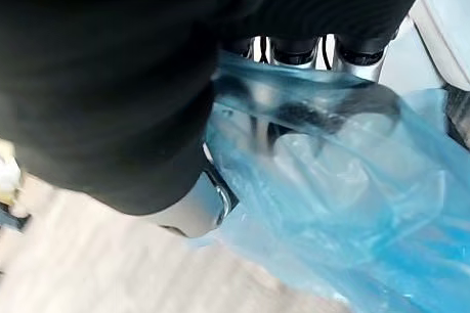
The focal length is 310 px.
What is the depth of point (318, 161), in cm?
11.6
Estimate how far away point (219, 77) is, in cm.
10.5
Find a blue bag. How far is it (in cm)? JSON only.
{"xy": [367, 210], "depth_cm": 12.1}
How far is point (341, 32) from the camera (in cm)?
8.6
